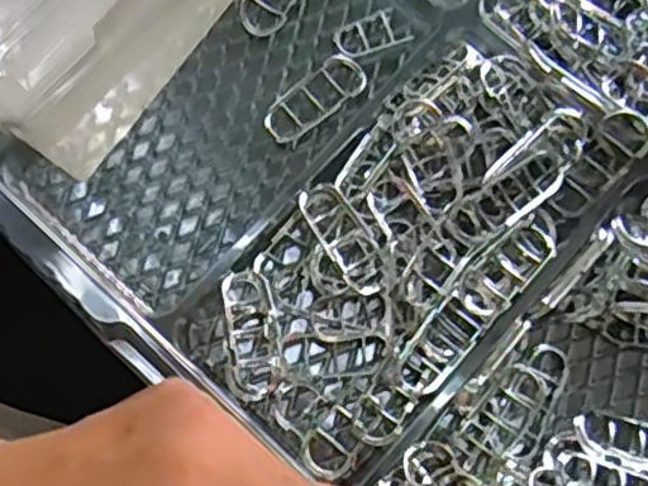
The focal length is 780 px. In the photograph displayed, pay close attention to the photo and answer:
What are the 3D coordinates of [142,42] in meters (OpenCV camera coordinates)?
(-0.085, -0.094, 0.358)

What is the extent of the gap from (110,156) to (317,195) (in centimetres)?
9.7

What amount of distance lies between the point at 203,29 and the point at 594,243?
8.02 inches

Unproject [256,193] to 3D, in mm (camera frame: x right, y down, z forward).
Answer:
(-31, -23, 359)

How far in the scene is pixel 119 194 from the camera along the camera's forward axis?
35.3 centimetres

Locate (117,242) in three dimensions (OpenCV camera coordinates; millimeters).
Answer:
(-94, 0, 349)

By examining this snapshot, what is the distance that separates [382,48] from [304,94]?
0.142 feet

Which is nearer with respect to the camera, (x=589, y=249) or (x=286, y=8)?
(x=589, y=249)

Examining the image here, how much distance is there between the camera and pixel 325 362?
0.345 meters

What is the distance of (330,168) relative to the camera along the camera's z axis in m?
0.347

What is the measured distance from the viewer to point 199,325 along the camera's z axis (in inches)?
13.49

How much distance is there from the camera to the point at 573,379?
0.349 meters

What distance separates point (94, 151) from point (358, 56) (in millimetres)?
132

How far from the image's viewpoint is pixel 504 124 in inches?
13.87

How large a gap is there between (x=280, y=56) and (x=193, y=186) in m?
0.076

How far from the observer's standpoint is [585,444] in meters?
0.330

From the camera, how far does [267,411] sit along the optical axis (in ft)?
1.118

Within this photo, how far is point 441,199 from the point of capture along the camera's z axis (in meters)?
0.351

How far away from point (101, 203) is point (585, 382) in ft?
0.751
